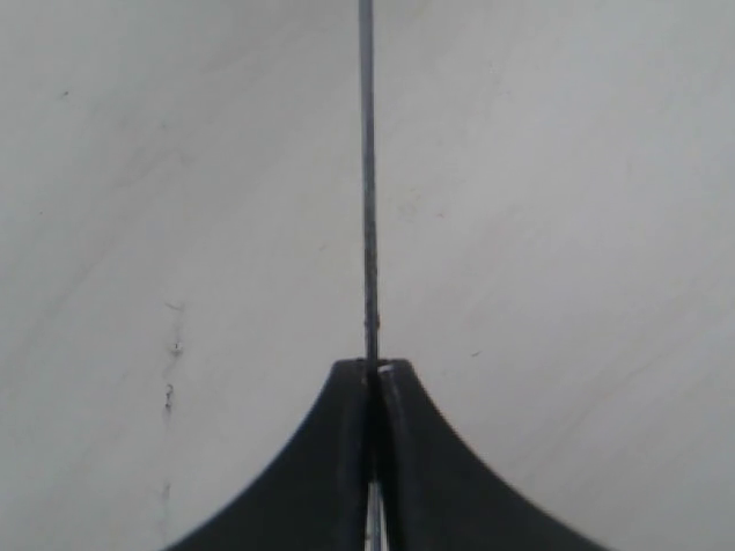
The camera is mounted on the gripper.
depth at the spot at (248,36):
24.1 centimeters.
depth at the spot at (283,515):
6.7 centimeters.
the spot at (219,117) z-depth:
25.0 centimeters.
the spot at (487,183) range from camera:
24.0 centimeters.
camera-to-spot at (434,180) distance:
24.2 centimeters.
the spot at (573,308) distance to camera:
24.4 centimeters.
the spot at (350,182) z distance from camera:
24.8 centimeters.
